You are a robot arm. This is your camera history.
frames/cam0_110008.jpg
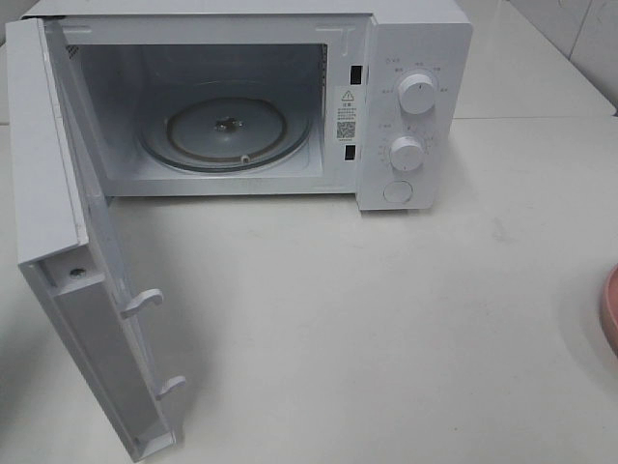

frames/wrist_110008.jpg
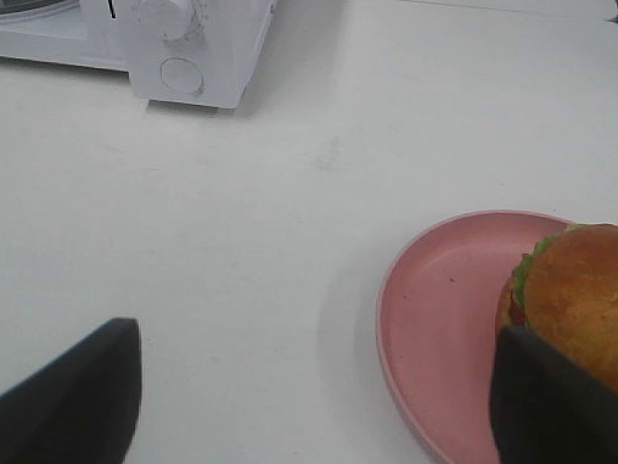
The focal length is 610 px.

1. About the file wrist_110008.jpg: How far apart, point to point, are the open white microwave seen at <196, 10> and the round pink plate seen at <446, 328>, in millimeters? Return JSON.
{"value_mm": 294}
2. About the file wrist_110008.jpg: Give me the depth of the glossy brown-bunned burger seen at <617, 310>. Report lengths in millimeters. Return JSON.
{"value_mm": 299}
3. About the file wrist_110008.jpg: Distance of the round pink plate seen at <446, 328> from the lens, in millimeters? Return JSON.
{"value_mm": 395}
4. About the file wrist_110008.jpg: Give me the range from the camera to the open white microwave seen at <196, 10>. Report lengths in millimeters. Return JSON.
{"value_mm": 456}
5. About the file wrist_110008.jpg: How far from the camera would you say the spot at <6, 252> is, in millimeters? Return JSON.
{"value_mm": 439}
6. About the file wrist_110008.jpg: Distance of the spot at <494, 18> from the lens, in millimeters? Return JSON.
{"value_mm": 652}
